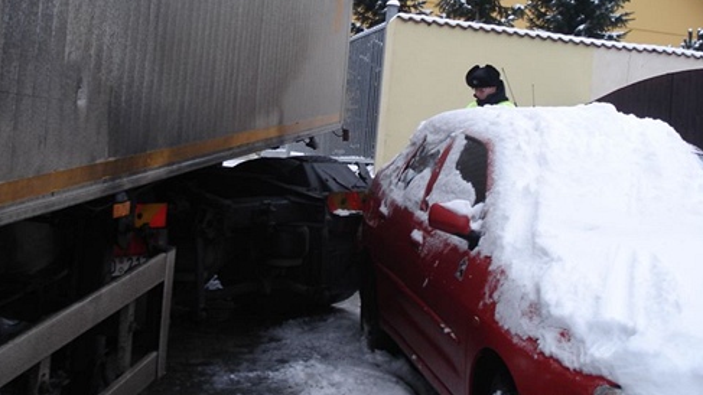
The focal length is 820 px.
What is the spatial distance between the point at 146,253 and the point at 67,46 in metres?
1.57

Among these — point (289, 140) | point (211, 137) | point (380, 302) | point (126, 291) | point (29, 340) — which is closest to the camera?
point (29, 340)

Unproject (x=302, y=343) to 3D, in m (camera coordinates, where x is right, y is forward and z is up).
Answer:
(-0.35, 5.82, -1.03)

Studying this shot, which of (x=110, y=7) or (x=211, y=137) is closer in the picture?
(x=110, y=7)

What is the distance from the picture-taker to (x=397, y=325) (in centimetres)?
489

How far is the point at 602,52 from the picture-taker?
1155cm

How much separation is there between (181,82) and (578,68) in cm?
872

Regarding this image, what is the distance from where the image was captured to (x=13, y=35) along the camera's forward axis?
2.38m

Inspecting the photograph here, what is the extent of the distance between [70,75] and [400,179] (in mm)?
2994

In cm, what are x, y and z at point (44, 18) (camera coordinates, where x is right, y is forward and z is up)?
(-95, 253, 56)

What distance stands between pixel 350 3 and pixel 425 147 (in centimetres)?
352

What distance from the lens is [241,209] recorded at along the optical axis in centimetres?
540

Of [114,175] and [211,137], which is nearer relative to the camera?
[114,175]

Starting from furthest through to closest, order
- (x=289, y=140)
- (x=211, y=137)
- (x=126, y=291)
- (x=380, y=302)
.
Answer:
(x=289, y=140)
(x=380, y=302)
(x=211, y=137)
(x=126, y=291)

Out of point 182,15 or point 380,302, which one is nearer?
point 182,15

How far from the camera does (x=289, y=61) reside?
6028 millimetres

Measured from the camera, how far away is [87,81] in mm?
2889

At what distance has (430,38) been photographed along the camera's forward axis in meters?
10.9

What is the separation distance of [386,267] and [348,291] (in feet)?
4.72

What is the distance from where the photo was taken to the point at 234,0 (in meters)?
4.53

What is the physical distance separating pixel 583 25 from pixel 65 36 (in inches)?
643

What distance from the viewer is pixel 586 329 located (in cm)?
289

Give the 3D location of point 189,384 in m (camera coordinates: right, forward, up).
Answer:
(-0.97, 4.97, -1.12)
